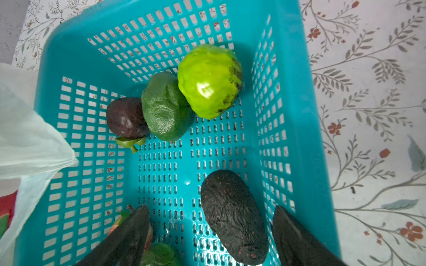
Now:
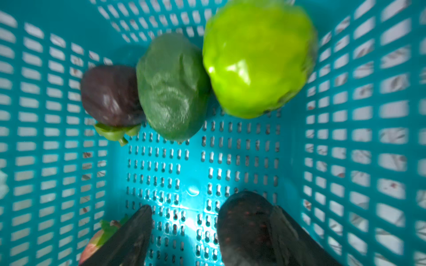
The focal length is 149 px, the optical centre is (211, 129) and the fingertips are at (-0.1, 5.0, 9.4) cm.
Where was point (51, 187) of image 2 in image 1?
[87, 192]
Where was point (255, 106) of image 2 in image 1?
[210, 107]
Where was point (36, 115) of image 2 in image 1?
[80, 134]
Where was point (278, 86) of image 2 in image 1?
[219, 93]
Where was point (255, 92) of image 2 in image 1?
[208, 99]
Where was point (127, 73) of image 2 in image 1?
[136, 101]
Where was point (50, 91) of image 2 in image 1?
[88, 119]
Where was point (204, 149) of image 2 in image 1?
[192, 148]
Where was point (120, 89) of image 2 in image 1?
[131, 111]
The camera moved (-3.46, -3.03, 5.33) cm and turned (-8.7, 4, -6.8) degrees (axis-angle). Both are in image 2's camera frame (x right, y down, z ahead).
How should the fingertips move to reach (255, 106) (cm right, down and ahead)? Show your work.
Same point in image 1: (210, 107)
Lens distortion: small
Without the rotation = (210, 107) rotated by (8.7, -4, 6.8) degrees = (203, 83)
Parallax in x = 203 - 255 = -52 px
Pixels from centre = 203 - 211 = -8 px
Depth = (focal length · move right - pixels from centre · move ahead) / parallax = (149 · (-3.46) - (-8) · 5.33) / (-52) = (-515.54 - (-42.64)) / (-52) = -472.9 / (-52) = 9.1 cm
Right of the camera = (x - centre x) · depth / focal length = (255 - 211) · 9.1 / 149 = 2.7 cm
Down from the camera = (y - centre y) · depth / focal length = (106 - 129) · 9.1 / 149 = -1.4 cm
From the fingertips = (right, down, depth) - fingertips = (2.7, -1.4, 9.1) - (-0.1, 5.0, 9.4) = (2.8, -6.4, -0.3) cm
Between the fingers? no
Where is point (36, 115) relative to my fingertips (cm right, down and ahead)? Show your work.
Same point in image 1: (80, 134)
Lens distortion: small
Without the rotation = (80, 134) rotated by (8.7, -4, 6.8) degrees = (60, 93)
Parallax in x = 60 - 36 = 24 px
Pixels from centre = 60 - 211 = -151 px
Depth = (focal length · move right - pixels from centre · move ahead) / parallax = (149 · (-3.46) - (-151) · 5.33) / 24 = (-515.54 - (-804.83)) / 24 = 289.29 / 24 = 12.1 cm
Right of the camera = (x - centre x) · depth / focal length = (36 - 211) · 12.1 / 149 = -14.2 cm
Down from the camera = (y - centre y) · depth / focal length = (115 - 129) · 12.1 / 149 = -1.1 cm
From the fingertips = (right, down, depth) - fingertips = (-14.2, -1.1, 12.1) - (-0.1, 5.0, 9.4) = (-14.1, -6.1, 2.7) cm
Between the fingers? no
